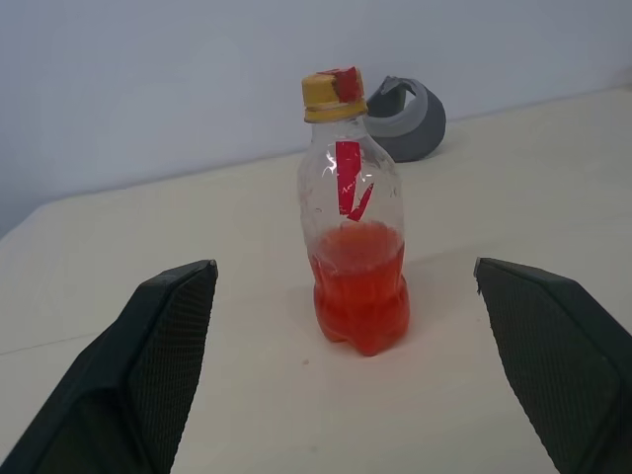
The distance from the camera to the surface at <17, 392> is 10.2 in.
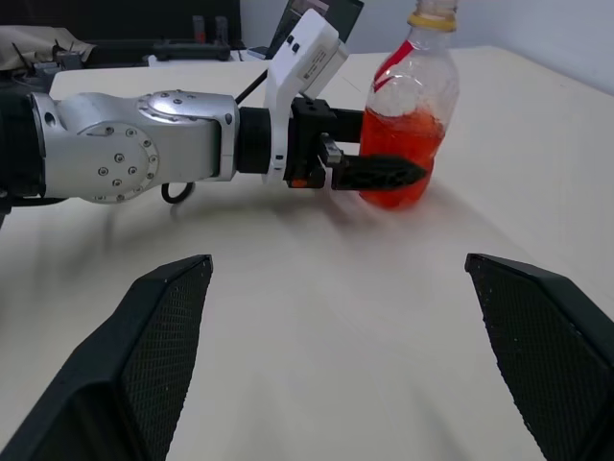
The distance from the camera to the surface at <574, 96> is 21.7 in.
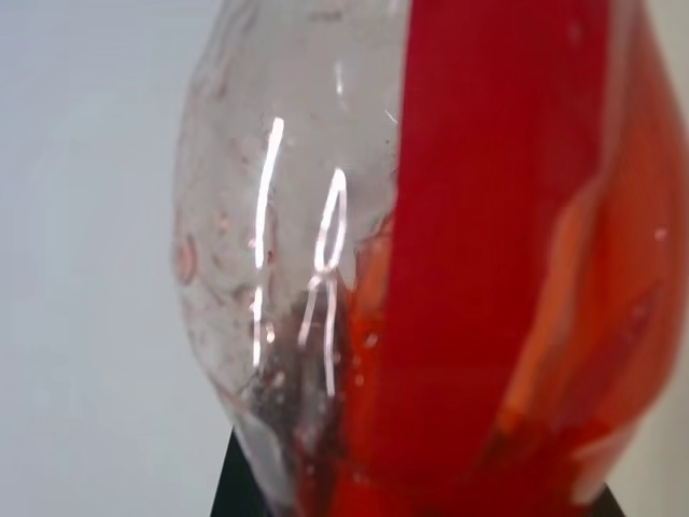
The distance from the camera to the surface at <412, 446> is 2.6 in.
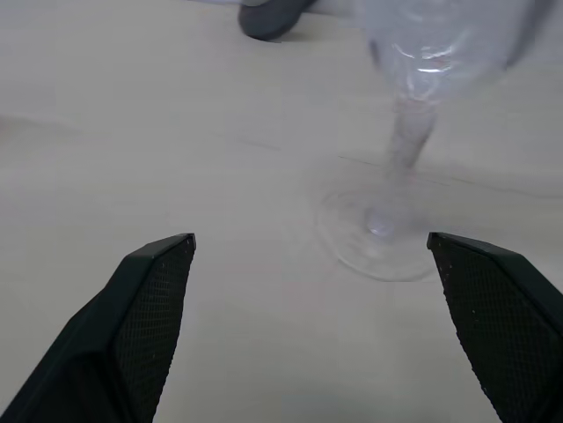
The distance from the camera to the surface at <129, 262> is 2.9 in.
